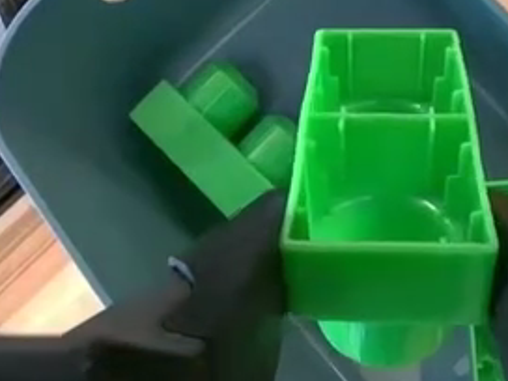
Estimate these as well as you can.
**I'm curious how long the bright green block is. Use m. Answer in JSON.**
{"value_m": 0.062}

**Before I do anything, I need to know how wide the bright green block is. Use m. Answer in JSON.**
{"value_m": 0.030}

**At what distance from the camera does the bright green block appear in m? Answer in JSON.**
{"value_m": 0.107}

